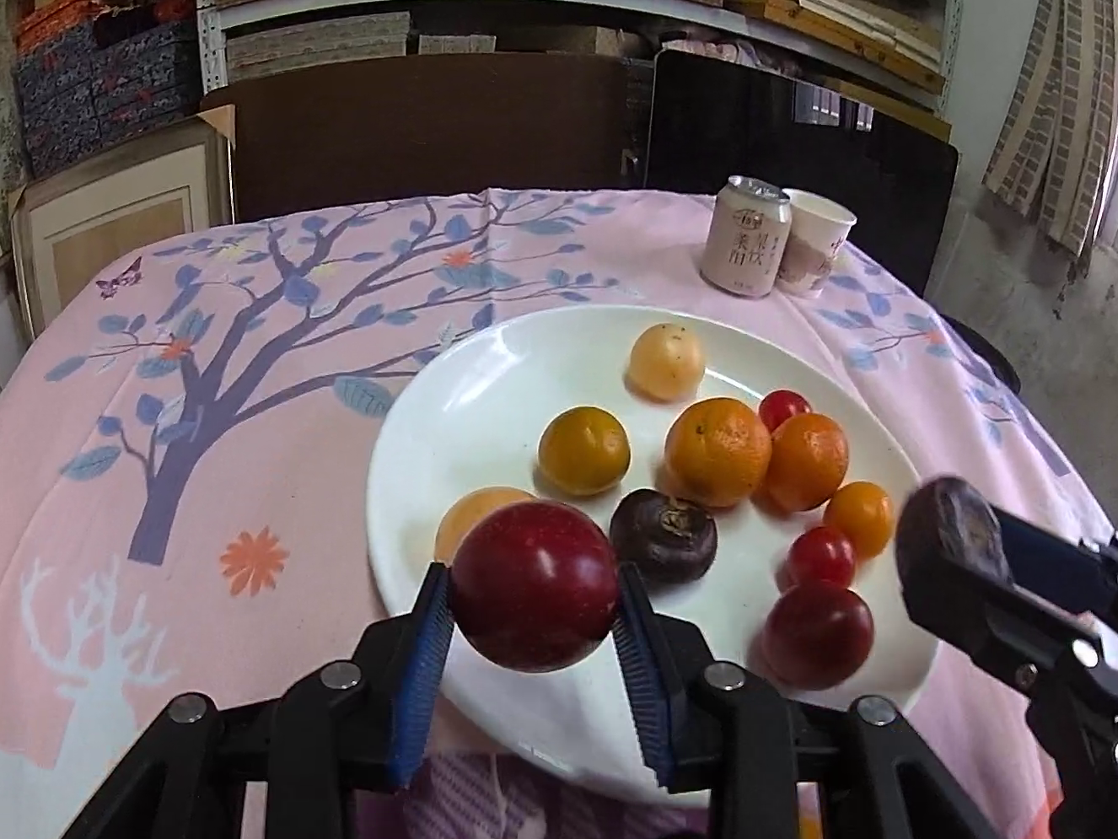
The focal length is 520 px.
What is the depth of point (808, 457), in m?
0.201
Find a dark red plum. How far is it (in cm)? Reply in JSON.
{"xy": [536, 585], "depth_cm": 10.0}
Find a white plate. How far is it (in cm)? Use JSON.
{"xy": [446, 436], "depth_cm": 22.4}
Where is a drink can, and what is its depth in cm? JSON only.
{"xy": [745, 246], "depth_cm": 35.9}
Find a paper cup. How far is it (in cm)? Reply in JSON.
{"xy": [817, 238], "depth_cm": 35.9}
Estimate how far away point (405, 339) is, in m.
0.311
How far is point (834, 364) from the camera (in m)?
0.330
